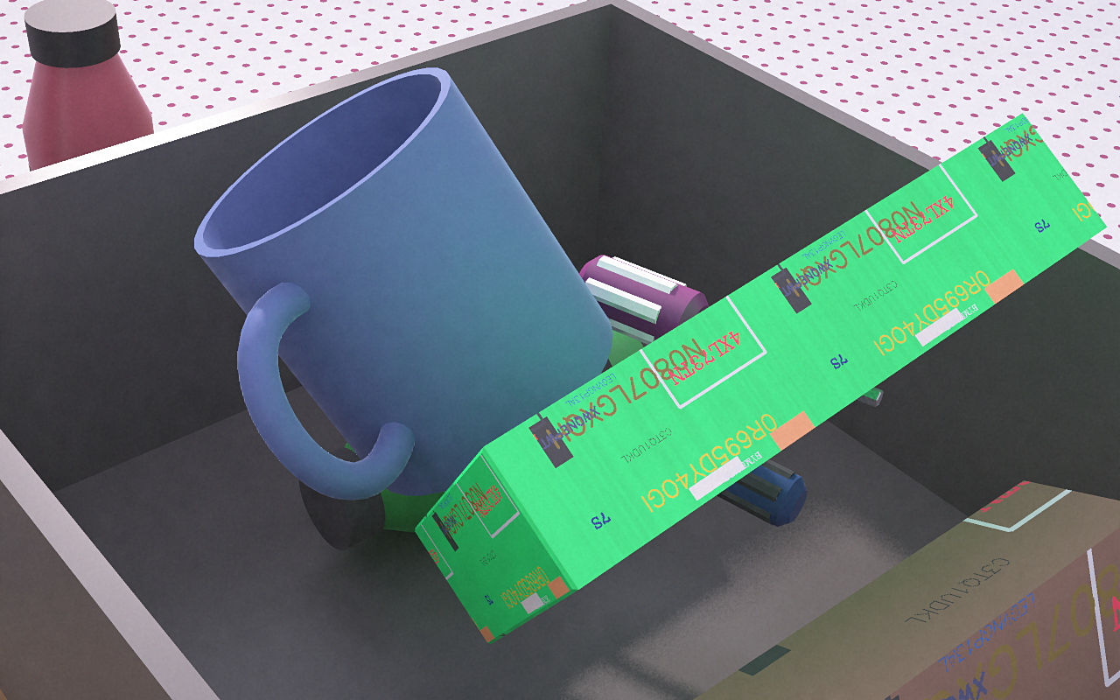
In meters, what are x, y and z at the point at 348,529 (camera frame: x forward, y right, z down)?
(0.469, -0.065, 0.056)

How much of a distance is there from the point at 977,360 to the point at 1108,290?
0.06 m

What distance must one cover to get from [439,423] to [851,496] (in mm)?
187

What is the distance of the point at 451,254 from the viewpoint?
0.39 m

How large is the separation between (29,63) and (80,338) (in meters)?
2.28

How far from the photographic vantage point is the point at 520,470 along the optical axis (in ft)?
1.04

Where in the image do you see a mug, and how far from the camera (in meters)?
[398,290], 0.388 meters

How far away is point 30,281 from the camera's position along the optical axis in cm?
47.0

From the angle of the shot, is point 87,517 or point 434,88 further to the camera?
point 87,517

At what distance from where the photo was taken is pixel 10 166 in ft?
7.59

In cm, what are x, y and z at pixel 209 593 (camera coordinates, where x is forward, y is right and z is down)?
(48.2, -11.2, 7.8)

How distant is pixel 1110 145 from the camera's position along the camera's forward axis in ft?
8.26

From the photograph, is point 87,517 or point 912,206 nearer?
point 912,206

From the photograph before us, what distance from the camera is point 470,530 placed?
0.35 meters

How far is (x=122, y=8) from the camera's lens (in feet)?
9.13

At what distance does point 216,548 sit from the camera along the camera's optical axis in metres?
0.50

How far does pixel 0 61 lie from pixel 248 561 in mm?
2334

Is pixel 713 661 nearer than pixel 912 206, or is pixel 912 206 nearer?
pixel 912 206
